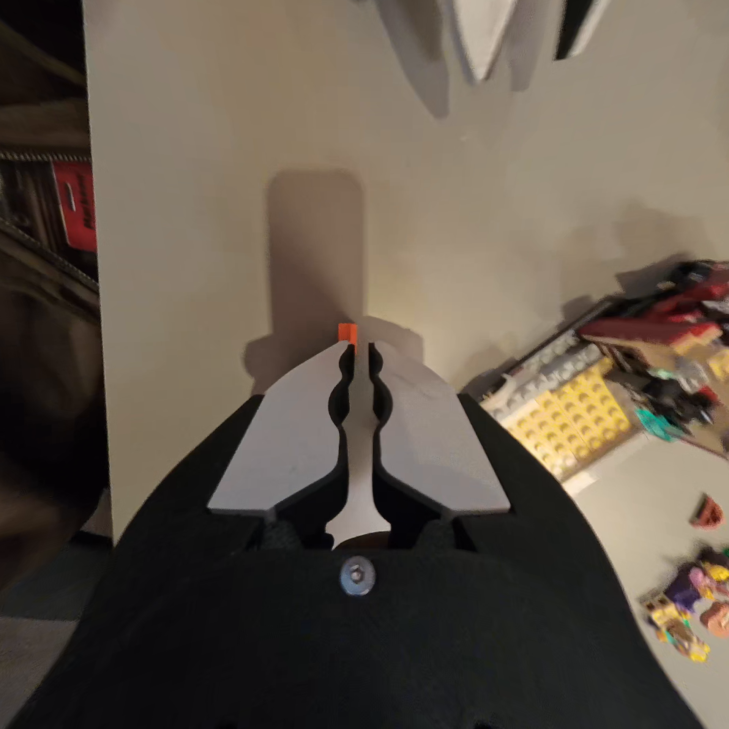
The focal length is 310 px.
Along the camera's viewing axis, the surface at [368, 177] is 15.1 cm out.
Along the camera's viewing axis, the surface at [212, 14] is 13.7 cm out.
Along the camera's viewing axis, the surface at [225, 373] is 16.7 cm out.
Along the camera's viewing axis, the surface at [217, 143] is 14.7 cm out.
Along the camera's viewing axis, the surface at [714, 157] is 15.3 cm out.
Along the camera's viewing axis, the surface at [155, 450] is 17.4 cm out.
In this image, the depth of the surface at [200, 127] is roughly 14.5 cm.
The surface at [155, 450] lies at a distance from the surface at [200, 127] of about 16.9 cm.
